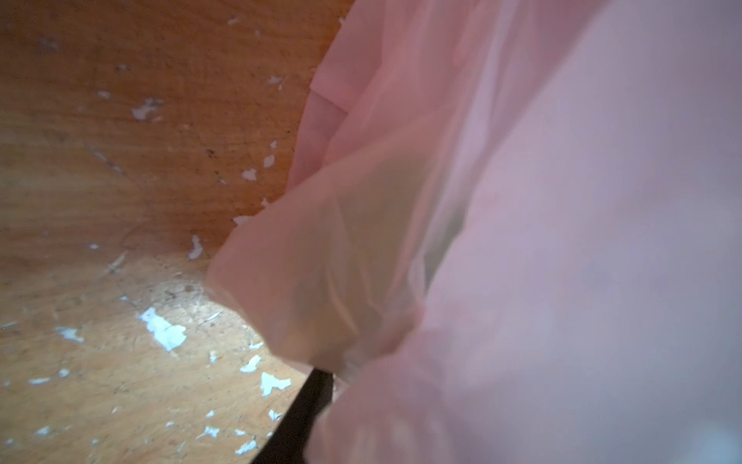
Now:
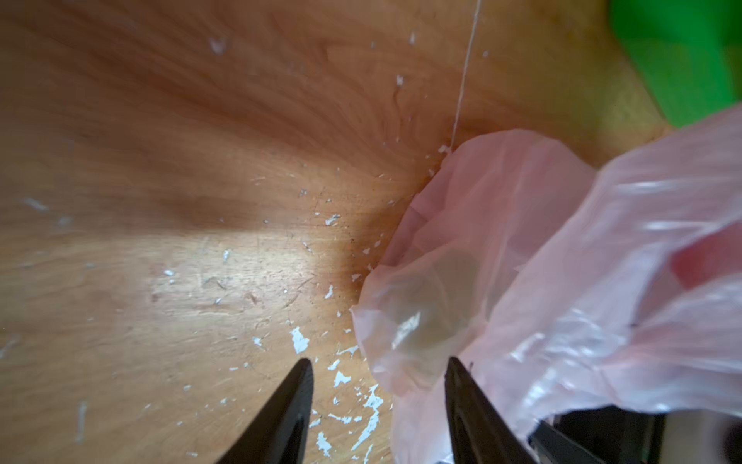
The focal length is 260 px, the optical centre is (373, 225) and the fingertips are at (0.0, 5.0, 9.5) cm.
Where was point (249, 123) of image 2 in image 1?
out of view
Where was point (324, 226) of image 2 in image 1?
[133, 123]
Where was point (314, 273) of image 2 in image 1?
[147, 213]
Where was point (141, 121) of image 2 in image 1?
out of view
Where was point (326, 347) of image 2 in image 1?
[226, 337]
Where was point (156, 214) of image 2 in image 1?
out of view
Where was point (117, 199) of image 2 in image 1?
out of view
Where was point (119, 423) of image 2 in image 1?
out of view
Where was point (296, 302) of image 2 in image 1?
[125, 266]
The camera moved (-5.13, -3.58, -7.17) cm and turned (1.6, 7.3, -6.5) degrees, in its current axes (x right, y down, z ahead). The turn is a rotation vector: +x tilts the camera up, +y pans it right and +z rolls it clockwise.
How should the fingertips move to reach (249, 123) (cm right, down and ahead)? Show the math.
In image 1: out of view, so can't triangulate
Depth by eye ~ 10.6 cm
Right of the camera ~ -5.1 cm
Down from the camera ~ -3.9 cm
From the fingertips = (right, down, depth) - fingertips = (-5.1, -3.9, 10.6) - (0.0, 5.0, 9.5) = (-5.1, -8.9, 1.1) cm
If I closed now, would that point be between the fingertips? no
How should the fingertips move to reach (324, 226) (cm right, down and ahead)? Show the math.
In image 1: (133, 123)
Lens distortion: small
Without the rotation = (133, 123) rotated by (-1.6, -7.3, 6.5) degrees = (82, 86)
Shift in x = 82 - 324 = -242 px
Pixels from centre = 82 - 373 = -291 px
Depth = (focal length * move right - pixels from centre * move ahead) / shift = (260 * (-5.13) - (-291) * (-7.17)) / (-242) = (-1333.8 - 2086.47) / (-242) = -3420.27 / (-242) = 14.1 cm
Right of the camera = (x - centre x) * depth / focal length = (324 - 373) * 14.1 / 260 = -2.7 cm
Down from the camera = (y - centre y) * depth / focal length = (226 - 225) * 14.1 / 260 = 0.1 cm
From the fingertips = (right, down, depth) - fingertips = (-2.7, 0.1, 14.1) - (0.0, 5.0, 9.5) = (-2.7, -4.9, 4.6) cm
If I closed now, would that point be between the fingertips? no
